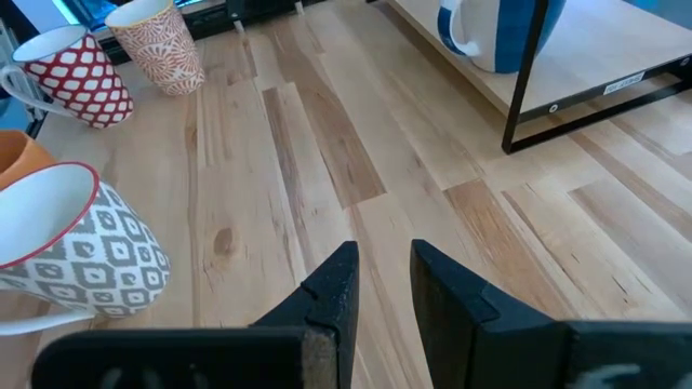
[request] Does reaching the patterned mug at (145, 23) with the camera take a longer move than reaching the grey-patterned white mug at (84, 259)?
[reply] yes
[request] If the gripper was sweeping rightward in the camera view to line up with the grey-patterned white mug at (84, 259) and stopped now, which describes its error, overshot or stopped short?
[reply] overshot
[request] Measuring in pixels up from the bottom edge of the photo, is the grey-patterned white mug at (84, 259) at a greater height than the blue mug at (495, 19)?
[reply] no
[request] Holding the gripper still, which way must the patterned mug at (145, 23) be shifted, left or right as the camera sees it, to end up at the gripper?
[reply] right
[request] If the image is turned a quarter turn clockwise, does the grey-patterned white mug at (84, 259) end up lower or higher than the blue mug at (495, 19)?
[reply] higher
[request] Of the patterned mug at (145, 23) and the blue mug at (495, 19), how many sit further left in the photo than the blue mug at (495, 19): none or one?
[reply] one
